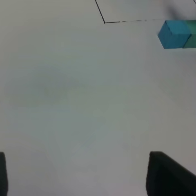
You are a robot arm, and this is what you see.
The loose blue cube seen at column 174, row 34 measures 6.4 centimetres across.
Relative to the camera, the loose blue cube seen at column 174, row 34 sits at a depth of 43.8 centimetres.
